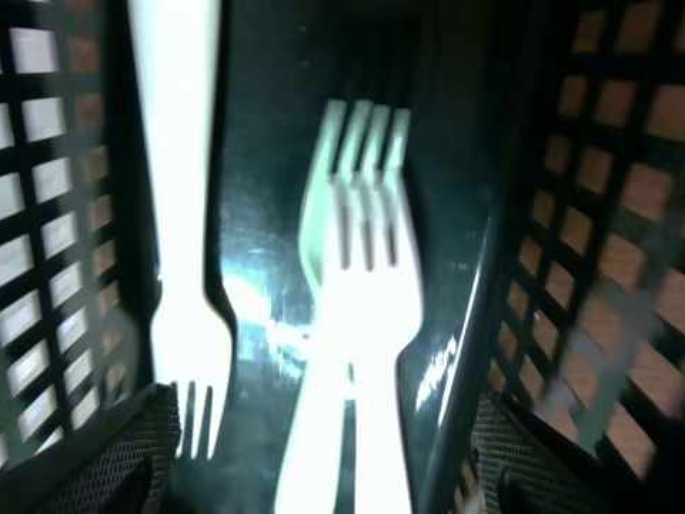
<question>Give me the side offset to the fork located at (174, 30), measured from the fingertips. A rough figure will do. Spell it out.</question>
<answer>four centimetres to the left</answer>
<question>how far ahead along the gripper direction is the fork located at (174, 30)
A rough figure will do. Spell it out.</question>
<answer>six centimetres</answer>
